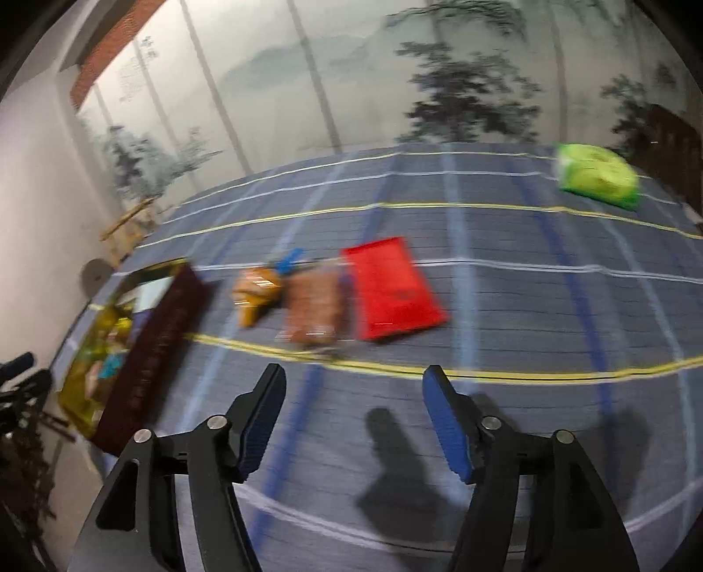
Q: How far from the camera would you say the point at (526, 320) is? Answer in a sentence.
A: From where the picture was taken, the point at (526, 320) is about 16.9 cm away.
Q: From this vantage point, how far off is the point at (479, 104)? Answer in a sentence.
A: The depth of the point at (479, 104) is 72.5 cm.
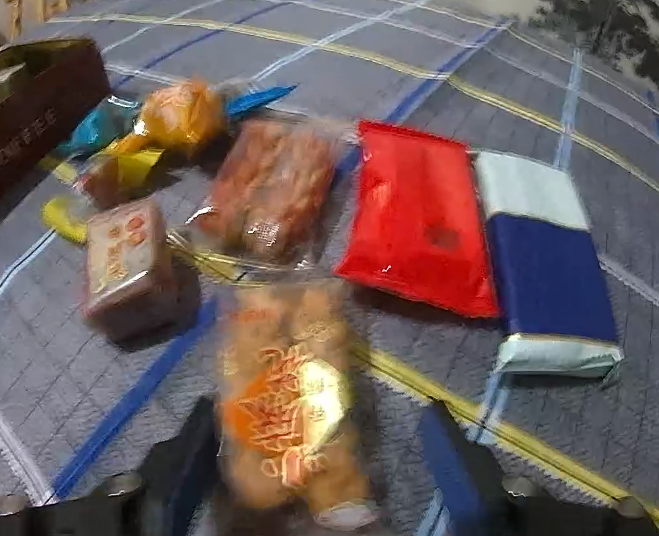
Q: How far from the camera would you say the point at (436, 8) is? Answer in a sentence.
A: From where the picture was taken, the point at (436, 8) is about 41.2 cm away.
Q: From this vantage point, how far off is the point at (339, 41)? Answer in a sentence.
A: The depth of the point at (339, 41) is 31.1 cm.
